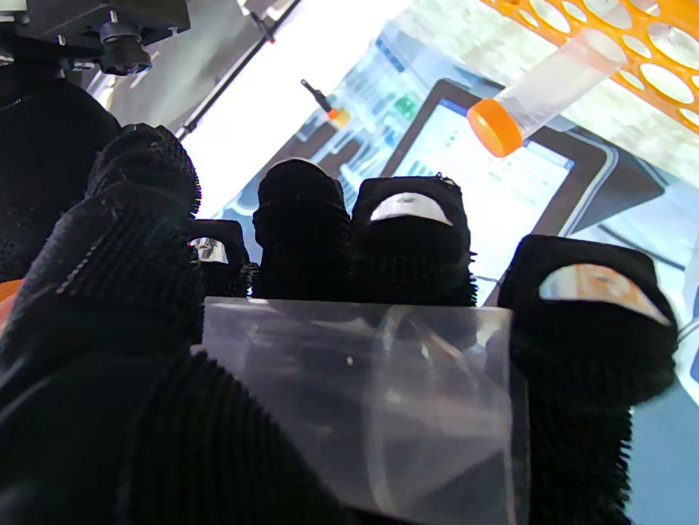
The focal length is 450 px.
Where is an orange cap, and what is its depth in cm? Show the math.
Location: (492, 123)
Opposite edges: (476, 103), (512, 151)
Size in the image = sqrt((512 - 476)**2 + (151 - 103)**2) = 60 px
Actual size ~ 3.3 cm
Distance = focal length * actual size / size in the image = 450 * 3.3 / 60 = 24.8 cm
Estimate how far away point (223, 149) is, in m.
1.311
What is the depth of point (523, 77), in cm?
25.0
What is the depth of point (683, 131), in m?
0.373
